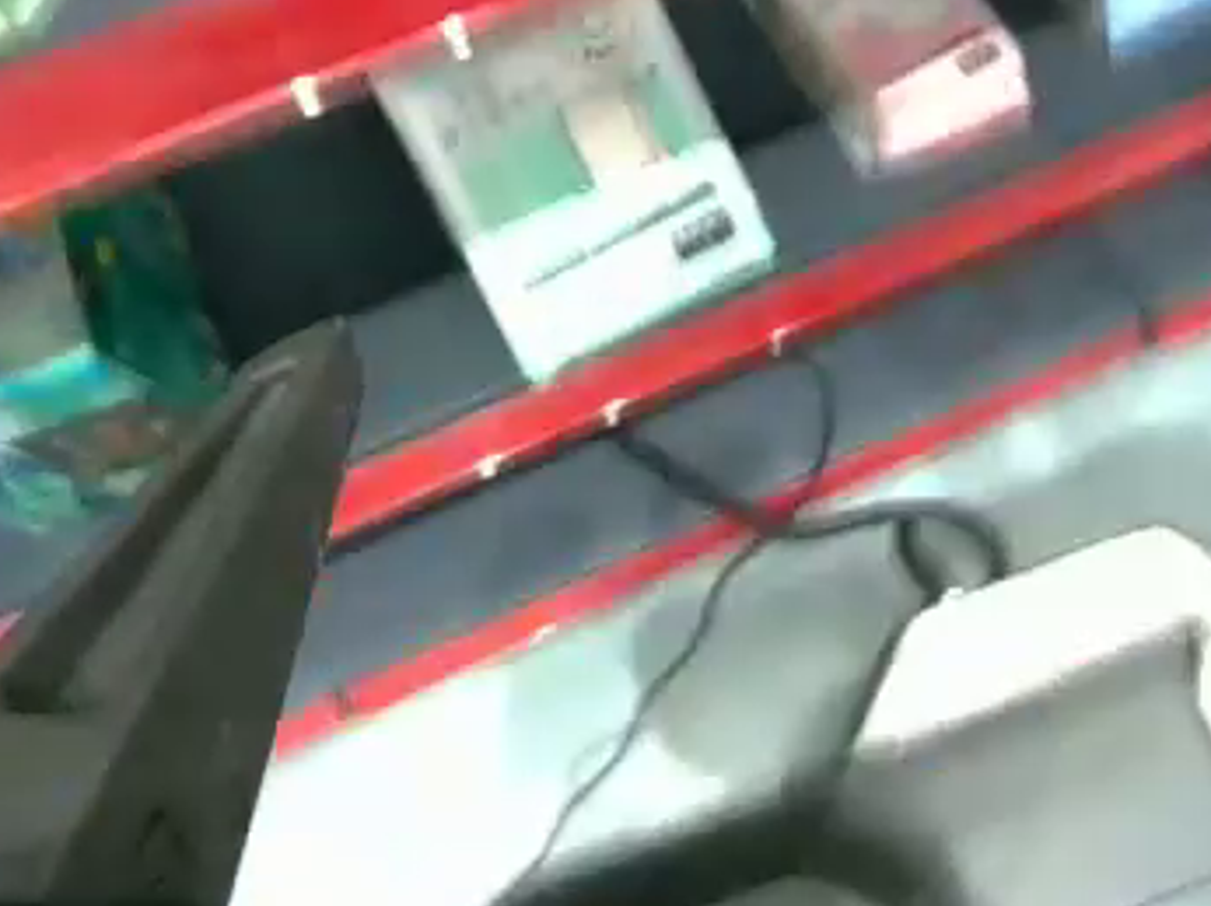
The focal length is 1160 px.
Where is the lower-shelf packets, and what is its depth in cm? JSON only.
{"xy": [586, 169], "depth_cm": 67.4}
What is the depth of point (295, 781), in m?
1.116
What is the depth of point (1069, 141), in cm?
77.9
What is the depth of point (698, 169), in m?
0.695
